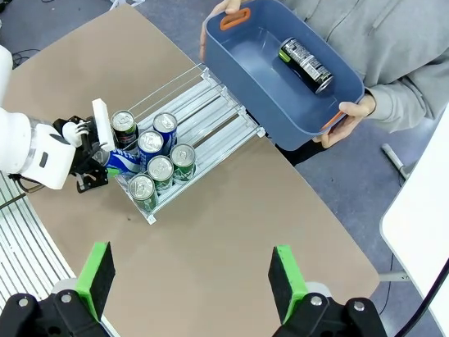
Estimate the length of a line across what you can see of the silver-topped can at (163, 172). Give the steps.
Real span ≈ 4.5 cm
Edges: (152, 178), (173, 168)
Span in pixels = √((173 − 152)² + (178 − 168)²) = 23 px
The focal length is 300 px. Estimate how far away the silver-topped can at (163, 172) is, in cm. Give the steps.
Distance = focal length × real span / span in pixels = 300 × 4.5 / 23 = 58.7 cm
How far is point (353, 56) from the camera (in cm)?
53.4
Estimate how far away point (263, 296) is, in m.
0.635
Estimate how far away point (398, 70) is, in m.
0.480
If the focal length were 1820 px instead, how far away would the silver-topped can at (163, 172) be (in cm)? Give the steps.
Distance = focal length × real span / span in pixels = 1820 × 4.5 / 23 = 356.1 cm
